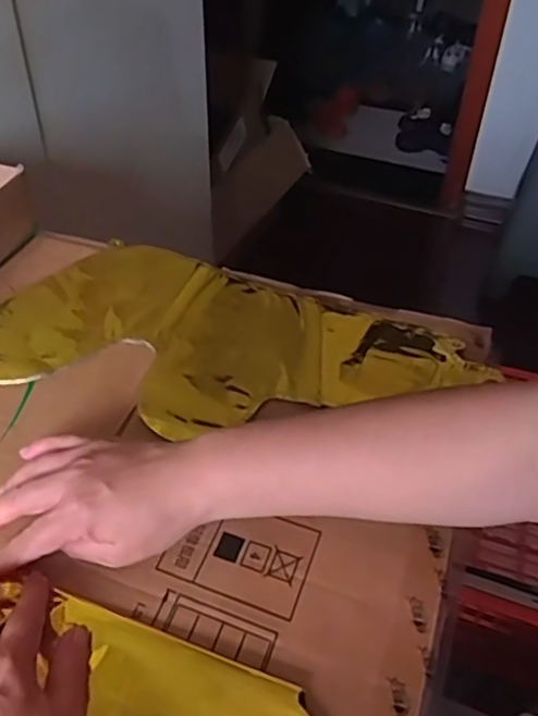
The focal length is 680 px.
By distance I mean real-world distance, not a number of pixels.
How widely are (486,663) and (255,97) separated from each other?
5.308ft

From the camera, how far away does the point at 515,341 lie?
83.70 inches

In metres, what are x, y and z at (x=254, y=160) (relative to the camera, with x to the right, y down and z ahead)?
(-0.049, -0.621, 2.111)

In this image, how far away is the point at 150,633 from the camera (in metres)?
0.399

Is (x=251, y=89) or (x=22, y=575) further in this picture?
(x=251, y=89)

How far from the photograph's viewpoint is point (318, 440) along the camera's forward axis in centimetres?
40.2

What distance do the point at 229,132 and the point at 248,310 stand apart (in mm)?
1461

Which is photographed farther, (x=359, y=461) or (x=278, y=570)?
(x=278, y=570)

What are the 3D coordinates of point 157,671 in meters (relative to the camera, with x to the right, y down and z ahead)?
(-0.064, 0.178, 0.382)

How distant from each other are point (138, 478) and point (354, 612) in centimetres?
15.6

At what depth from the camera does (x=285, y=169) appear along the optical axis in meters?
2.210

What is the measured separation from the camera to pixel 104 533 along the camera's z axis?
0.400 meters

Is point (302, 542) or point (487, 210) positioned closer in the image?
point (302, 542)

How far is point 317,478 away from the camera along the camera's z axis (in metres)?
0.402

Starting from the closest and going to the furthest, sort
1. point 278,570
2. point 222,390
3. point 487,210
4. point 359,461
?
point 359,461, point 278,570, point 222,390, point 487,210

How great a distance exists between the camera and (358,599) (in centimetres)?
42.8

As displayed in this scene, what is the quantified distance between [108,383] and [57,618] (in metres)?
0.195

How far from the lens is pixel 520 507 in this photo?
38.5cm

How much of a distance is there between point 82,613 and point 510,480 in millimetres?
261

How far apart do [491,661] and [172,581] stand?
51.2 cm

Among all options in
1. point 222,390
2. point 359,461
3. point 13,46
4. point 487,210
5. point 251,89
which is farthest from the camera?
point 487,210

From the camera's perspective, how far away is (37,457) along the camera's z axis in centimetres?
44.6

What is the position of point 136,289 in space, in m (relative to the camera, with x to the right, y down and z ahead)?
(-0.129, -0.066, 0.645)
